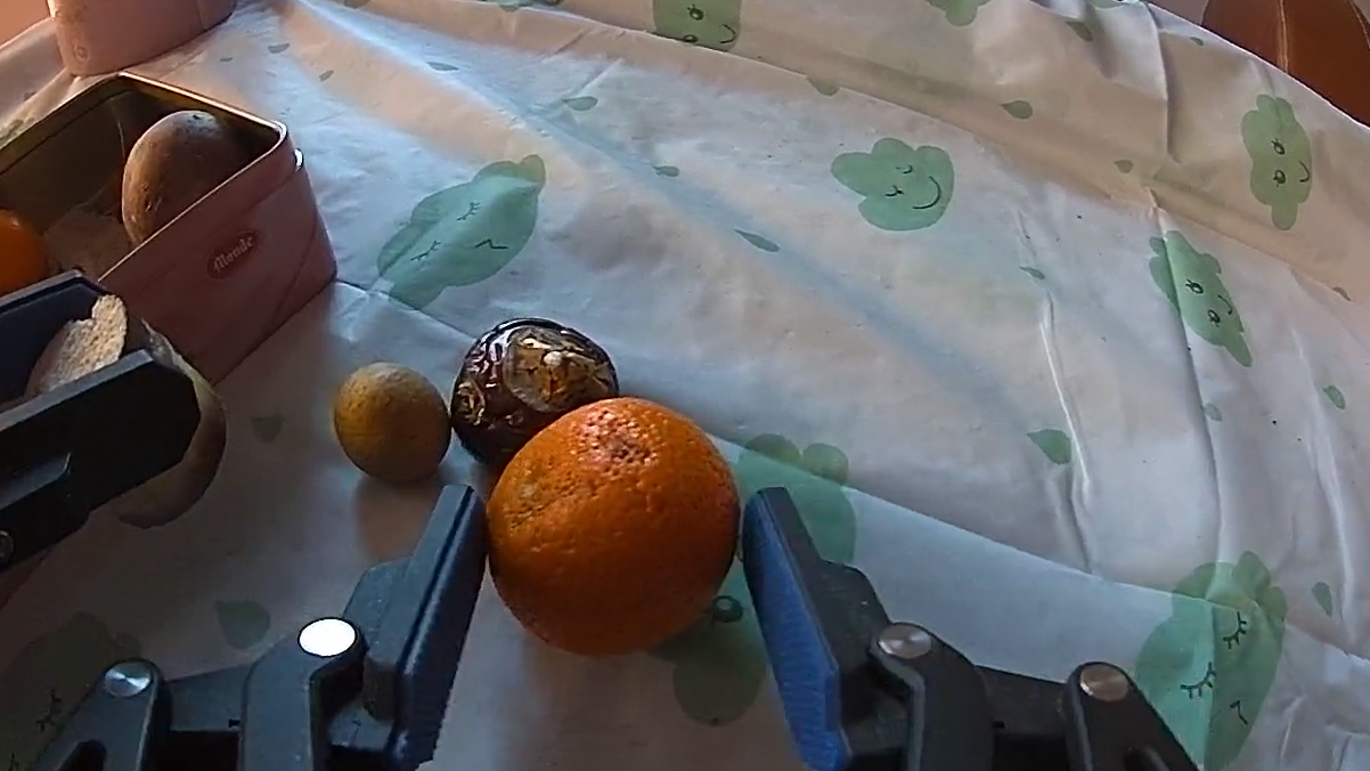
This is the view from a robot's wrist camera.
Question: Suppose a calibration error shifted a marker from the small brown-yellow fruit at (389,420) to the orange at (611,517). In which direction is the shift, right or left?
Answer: right

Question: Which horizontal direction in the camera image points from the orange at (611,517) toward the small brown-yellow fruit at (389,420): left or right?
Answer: left

